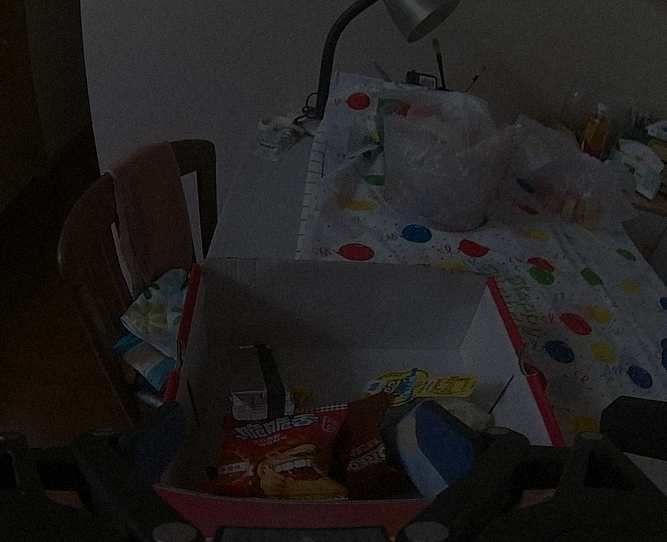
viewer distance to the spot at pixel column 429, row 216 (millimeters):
658
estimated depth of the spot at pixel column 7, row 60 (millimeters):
1631
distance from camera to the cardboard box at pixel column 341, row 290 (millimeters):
403
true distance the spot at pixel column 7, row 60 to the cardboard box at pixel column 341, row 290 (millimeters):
2458
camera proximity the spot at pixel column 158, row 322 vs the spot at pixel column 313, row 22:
spot at pixel column 158, row 322
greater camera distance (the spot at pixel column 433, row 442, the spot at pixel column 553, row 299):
spot at pixel column 553, row 299
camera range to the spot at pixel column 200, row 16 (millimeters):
878
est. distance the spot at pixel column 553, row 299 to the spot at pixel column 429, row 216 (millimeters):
229
